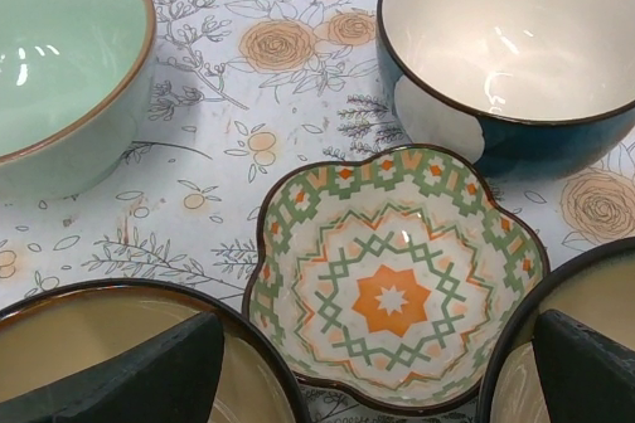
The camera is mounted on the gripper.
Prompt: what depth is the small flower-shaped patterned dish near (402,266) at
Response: It's roughly 20.1 cm from the lens.

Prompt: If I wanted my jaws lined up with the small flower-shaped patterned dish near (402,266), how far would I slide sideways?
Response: For the small flower-shaped patterned dish near (402,266): 0.9 cm right.

